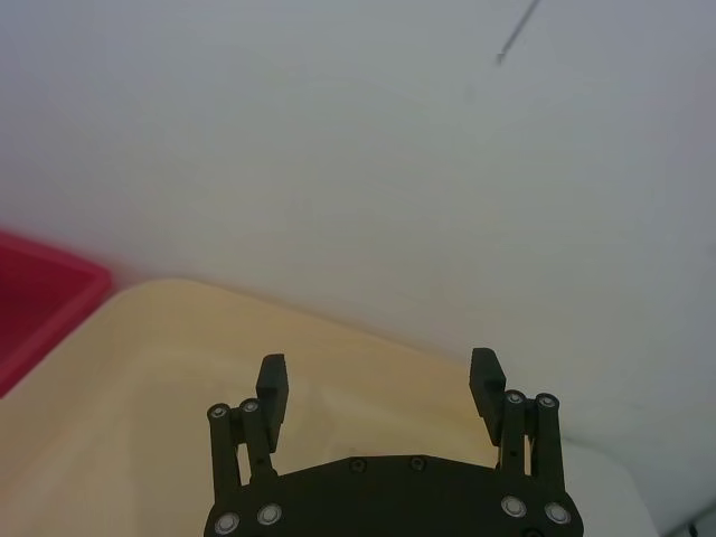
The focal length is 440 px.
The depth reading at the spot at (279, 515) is 0.100 m.
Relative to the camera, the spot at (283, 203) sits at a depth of 0.326 m.
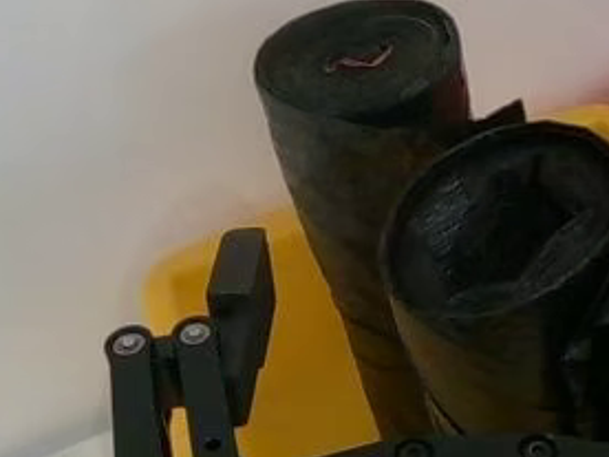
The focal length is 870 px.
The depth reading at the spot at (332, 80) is 0.191 m.
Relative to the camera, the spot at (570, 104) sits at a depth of 0.327 m.
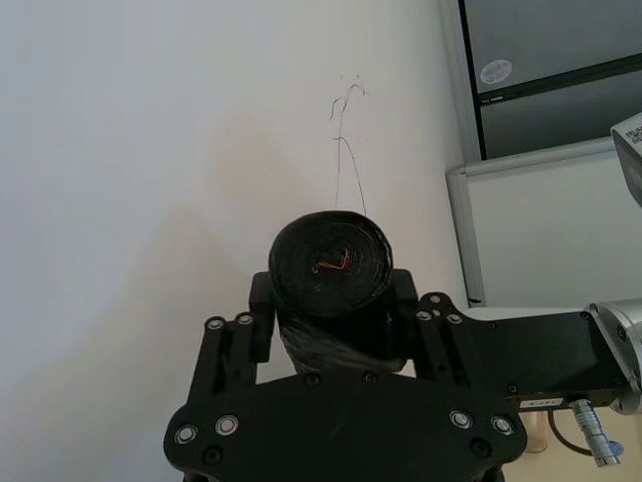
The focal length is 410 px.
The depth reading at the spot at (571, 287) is 0.895 m.
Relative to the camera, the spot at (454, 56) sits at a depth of 1.038 m.
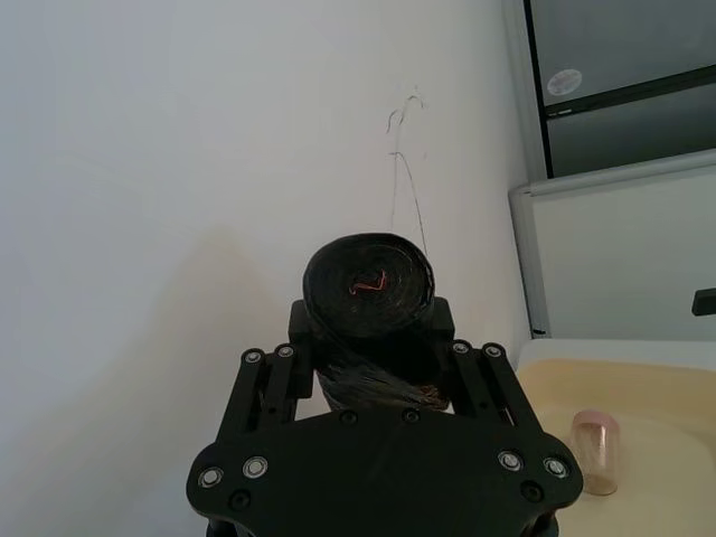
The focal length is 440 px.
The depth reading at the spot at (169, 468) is 0.167 m.
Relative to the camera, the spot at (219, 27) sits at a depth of 0.196 m.
